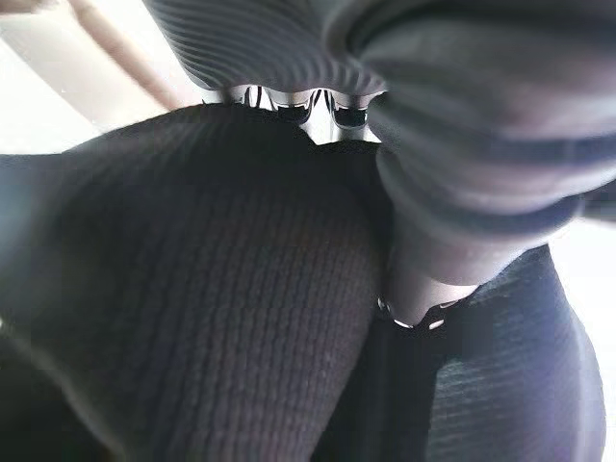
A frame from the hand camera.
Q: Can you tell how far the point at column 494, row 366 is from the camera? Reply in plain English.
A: Depth: 0.080 metres.
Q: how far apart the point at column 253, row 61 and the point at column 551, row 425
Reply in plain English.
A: Around 0.122 metres, point to point.
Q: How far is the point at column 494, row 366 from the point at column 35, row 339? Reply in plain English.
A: roughly 0.103 metres
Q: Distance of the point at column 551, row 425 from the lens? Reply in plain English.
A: The depth is 0.081 metres.
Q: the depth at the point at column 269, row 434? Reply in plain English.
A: The depth is 0.062 metres.
